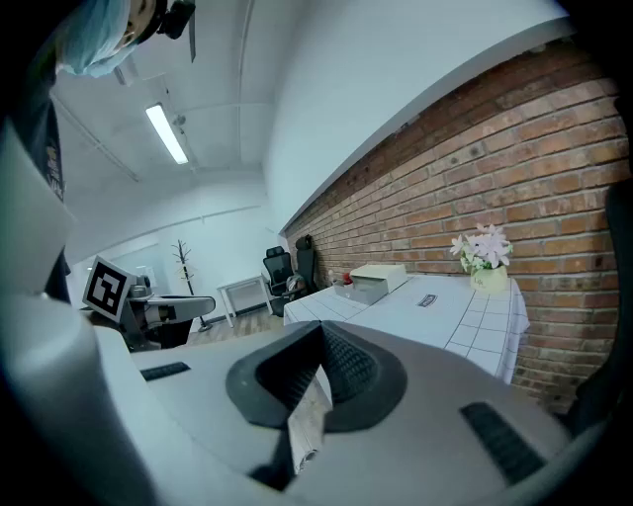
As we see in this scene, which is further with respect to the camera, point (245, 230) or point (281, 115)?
point (245, 230)

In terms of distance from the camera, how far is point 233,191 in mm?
2851

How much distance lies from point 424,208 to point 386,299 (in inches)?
16.98

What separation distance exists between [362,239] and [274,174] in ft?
6.222

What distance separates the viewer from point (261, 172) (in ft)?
10.106

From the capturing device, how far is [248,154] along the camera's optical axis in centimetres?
267.7

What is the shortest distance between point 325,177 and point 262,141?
248.0 centimetres

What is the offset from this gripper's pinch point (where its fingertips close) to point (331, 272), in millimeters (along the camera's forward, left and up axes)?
(1186, -125, -136)

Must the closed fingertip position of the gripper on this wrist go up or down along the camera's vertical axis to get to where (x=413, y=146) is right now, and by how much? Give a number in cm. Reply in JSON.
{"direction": "up", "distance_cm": 50.8}

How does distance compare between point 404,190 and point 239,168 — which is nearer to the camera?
point 404,190

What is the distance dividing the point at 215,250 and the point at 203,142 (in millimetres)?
2064

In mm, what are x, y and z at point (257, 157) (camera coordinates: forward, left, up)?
(2865, 1343, 2063)

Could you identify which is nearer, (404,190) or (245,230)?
(404,190)

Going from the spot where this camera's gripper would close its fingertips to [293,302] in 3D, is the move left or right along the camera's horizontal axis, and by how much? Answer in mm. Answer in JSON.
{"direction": "left", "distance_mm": 128}

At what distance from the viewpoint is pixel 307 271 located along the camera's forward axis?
5.736 ft

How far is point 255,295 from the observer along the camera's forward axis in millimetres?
2884

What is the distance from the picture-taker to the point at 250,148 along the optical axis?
2542mm

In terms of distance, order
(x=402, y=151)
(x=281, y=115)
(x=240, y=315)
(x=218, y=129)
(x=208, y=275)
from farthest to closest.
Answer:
1. (x=240, y=315)
2. (x=208, y=275)
3. (x=218, y=129)
4. (x=281, y=115)
5. (x=402, y=151)

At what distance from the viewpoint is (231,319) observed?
102.77 inches

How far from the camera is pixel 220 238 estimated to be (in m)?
2.701

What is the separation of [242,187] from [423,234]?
341.4 cm

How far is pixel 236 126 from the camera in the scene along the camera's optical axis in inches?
75.39

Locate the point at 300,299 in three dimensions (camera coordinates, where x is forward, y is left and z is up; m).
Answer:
(0.790, 0.099, -0.270)

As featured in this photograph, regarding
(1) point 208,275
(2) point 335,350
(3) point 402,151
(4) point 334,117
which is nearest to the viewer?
(2) point 335,350

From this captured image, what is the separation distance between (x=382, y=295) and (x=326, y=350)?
0.536 meters

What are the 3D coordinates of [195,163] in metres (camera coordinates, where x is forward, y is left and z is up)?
(2.333, 2.571, 1.824)

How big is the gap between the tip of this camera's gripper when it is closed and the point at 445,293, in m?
0.549
